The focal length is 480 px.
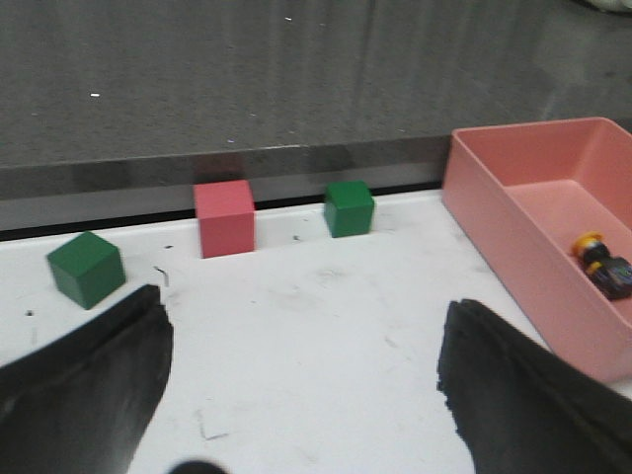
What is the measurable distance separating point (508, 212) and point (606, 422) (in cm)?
47.3

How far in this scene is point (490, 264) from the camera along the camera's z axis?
558mm

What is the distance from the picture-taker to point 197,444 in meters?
0.385

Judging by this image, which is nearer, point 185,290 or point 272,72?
point 185,290

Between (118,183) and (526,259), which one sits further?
(118,183)

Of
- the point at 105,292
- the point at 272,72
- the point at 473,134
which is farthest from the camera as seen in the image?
the point at 272,72

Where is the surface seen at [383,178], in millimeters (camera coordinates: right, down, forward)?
(88, -48, 637)

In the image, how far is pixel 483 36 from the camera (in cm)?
89.4

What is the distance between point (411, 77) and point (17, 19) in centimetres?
63.3

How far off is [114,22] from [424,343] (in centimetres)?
70.3

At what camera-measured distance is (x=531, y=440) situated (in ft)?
0.260

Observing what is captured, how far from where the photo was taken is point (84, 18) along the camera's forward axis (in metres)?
0.808

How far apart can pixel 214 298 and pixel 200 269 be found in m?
0.045

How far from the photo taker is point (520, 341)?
89mm

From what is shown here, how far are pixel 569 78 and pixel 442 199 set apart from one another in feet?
1.072

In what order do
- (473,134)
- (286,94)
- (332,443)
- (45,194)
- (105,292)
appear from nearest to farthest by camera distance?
1. (332,443)
2. (105,292)
3. (45,194)
4. (473,134)
5. (286,94)

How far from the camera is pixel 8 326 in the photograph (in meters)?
0.457

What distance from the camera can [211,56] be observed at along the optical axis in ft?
2.392

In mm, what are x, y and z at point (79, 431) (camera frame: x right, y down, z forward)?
(-37, 34, 77)

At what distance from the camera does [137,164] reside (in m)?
0.523

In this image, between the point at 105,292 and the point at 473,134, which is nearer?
the point at 105,292

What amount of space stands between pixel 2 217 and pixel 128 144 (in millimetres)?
157

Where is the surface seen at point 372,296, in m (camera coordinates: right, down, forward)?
(0.060, 0.087, 0.518)
